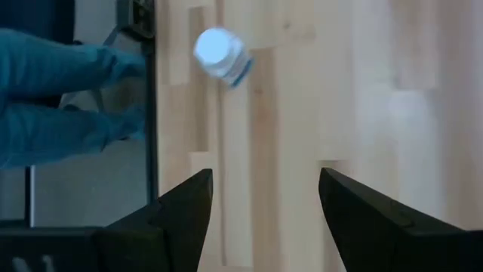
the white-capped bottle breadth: 2.1 in
